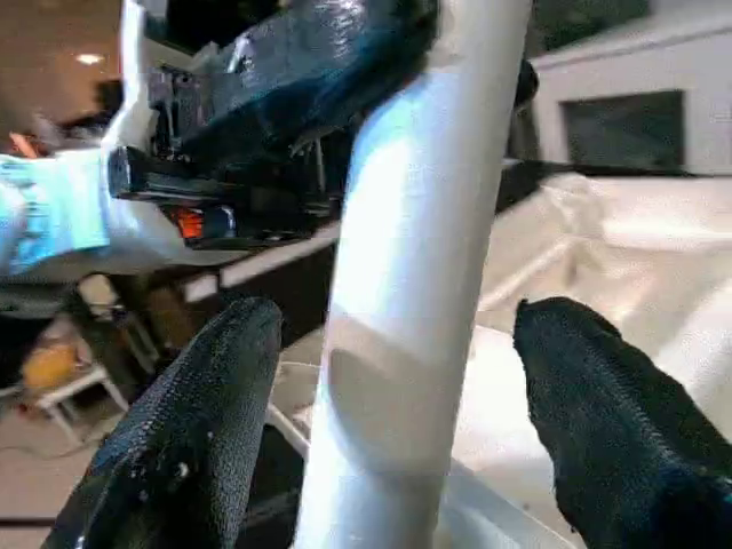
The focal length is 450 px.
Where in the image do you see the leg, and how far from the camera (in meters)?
(412,287), 0.099 meters

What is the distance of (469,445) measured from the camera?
0.986 ft

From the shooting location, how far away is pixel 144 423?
0.199 ft

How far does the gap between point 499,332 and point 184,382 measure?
38.1cm

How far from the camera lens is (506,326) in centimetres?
42.6

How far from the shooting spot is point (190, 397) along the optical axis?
0.065 meters

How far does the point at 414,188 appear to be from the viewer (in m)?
0.099

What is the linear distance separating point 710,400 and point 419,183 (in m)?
0.298

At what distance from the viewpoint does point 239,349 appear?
0.079 meters

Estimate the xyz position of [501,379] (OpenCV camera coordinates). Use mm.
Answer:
(106, 80, 355)

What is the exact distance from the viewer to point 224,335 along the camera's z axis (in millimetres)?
78

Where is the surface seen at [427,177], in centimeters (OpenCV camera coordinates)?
(1.3, -2.2, 9.9)

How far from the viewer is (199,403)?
65 mm
